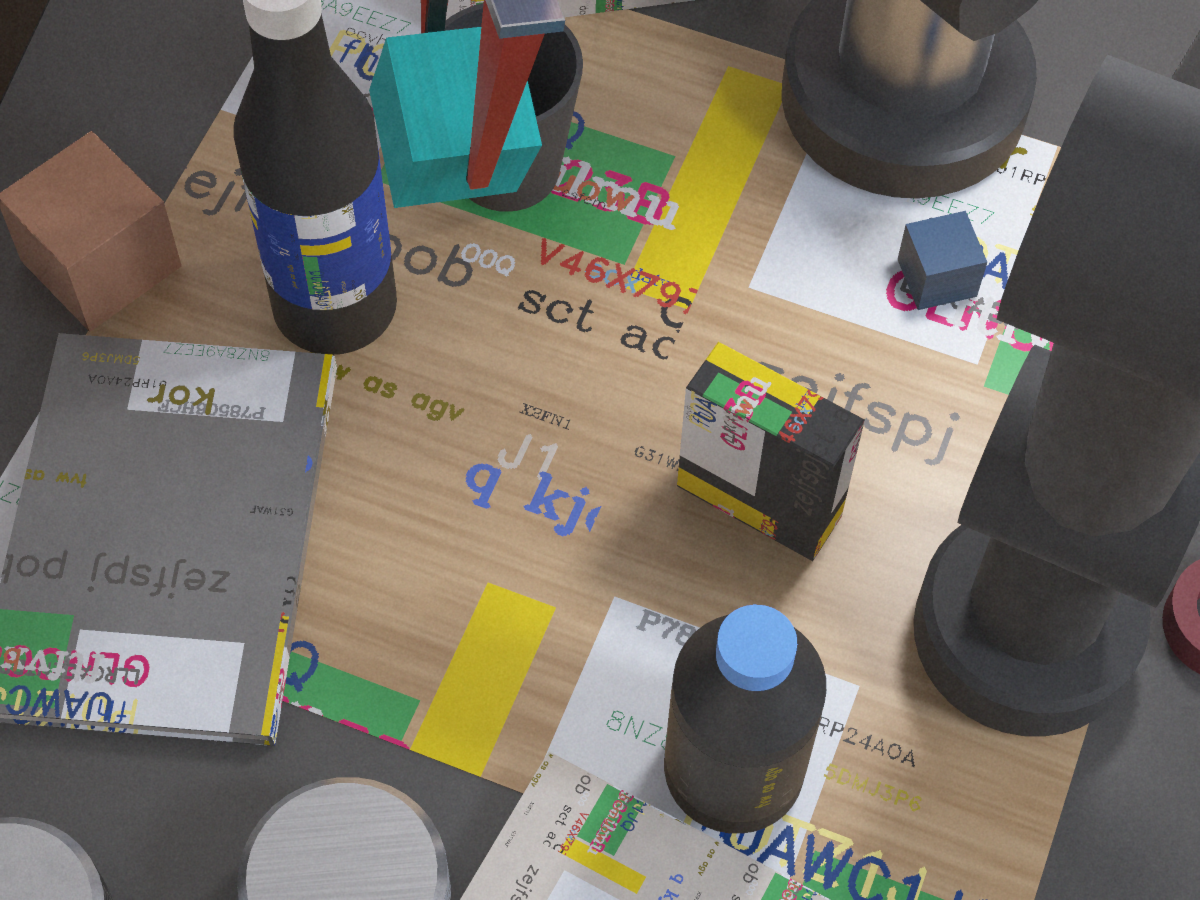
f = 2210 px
How far is the bottle at column 743, row 720 located from the box at column 767, row 450 in centimetres?
Answer:
13.9
How far is the block at column 90, row 230 located from pixel column 1106, row 380 in centimetres?
Answer:
54.5
How far is pixel column 291, row 848 located from pixel column 740, row 422 in centimetres?
Answer:
25.5
How far is pixel column 678, row 893 located from pixel column 271, row 808 in centimetres?
Answer:
17.1
How far is pixel column 428, row 413 located from pixel column 754, row 27 in centimetres?
Answer:
28.1
Depth check: which is nearer the camera, the bottle at column 743, row 720 or the block at column 90, row 230?
Answer:
bottle
Depth to the box at column 767, row 450, please. Report lengths in centimetres.
Answer:
93.8
Of the two, pixel column 754, row 27 and pixel column 291, row 848, which one is farther back?
Answer:
pixel column 754, row 27
